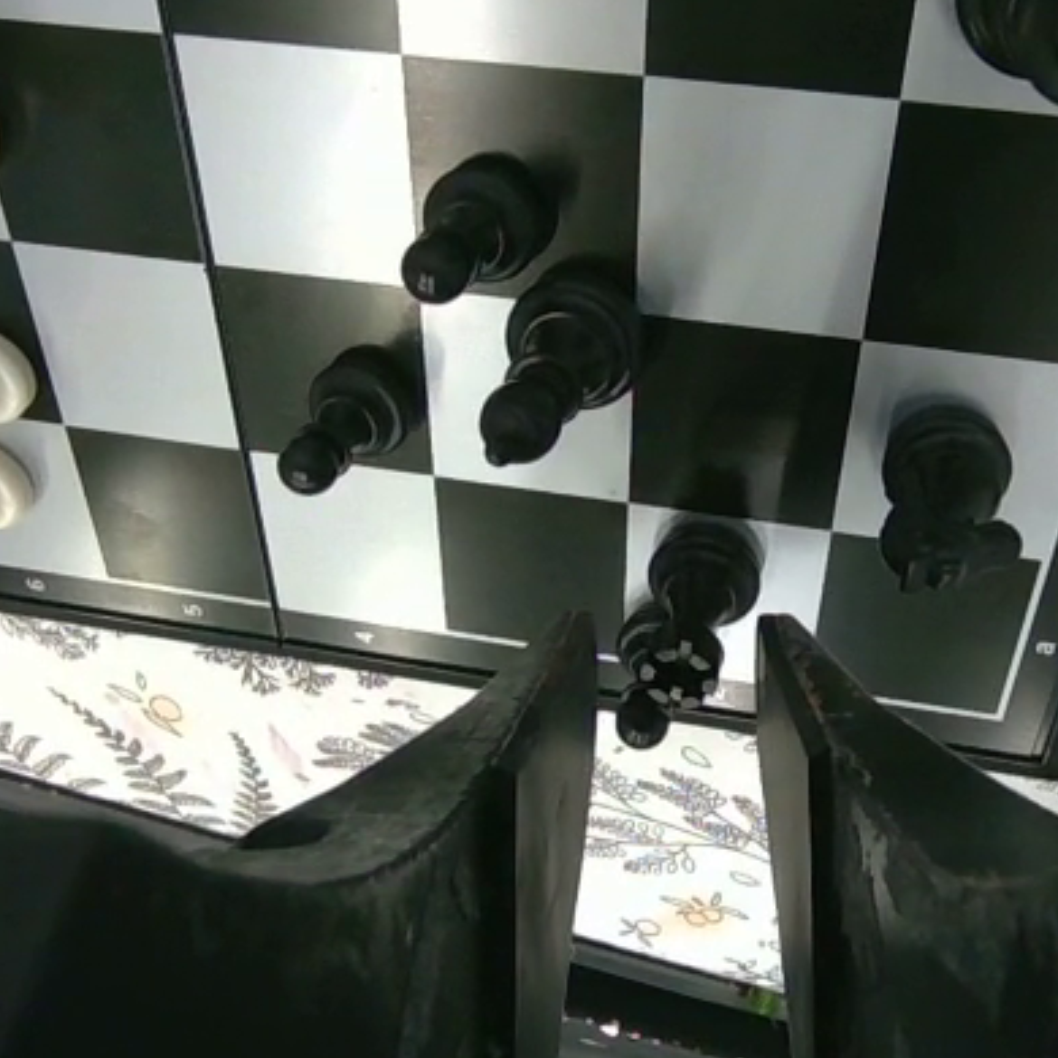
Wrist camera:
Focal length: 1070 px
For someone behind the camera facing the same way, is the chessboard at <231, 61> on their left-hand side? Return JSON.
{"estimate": "yes"}
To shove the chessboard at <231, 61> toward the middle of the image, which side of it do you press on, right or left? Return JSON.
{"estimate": "left"}
